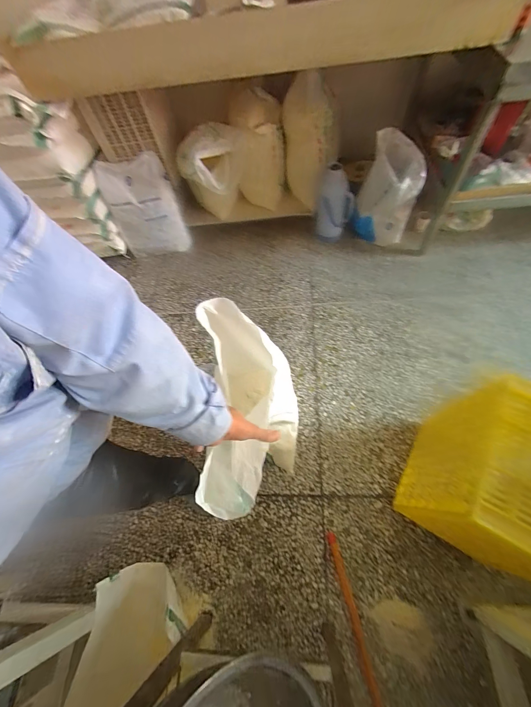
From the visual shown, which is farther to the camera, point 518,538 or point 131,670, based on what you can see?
point 131,670

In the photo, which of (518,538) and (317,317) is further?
(317,317)

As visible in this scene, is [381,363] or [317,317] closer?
[381,363]

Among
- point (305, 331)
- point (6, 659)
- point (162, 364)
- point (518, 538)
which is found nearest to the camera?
point (162, 364)

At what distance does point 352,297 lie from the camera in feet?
4.618

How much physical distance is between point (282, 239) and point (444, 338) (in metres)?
1.024

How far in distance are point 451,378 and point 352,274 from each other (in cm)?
70.0

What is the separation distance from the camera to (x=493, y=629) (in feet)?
2.183

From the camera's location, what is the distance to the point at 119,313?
250 millimetres

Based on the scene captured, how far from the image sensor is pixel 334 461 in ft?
3.466

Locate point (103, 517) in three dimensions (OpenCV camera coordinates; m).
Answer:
(-0.614, 0.625, 1.034)

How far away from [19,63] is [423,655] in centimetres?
228.7

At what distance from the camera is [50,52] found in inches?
34.40

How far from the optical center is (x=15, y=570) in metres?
0.949

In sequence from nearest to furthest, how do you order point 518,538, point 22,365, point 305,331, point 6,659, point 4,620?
point 22,365 < point 518,538 < point 6,659 < point 4,620 < point 305,331

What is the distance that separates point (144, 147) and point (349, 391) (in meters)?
1.483

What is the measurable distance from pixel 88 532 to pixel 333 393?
3.572ft

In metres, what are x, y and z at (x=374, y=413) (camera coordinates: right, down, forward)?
(0.451, 0.248, 1.122)

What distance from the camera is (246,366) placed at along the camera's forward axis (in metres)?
1.042

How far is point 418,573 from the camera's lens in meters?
0.873

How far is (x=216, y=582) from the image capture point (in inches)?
36.59

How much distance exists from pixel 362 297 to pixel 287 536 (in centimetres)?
111.4

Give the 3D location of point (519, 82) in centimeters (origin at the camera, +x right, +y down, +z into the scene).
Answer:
(76.1, -81.3, 81.6)
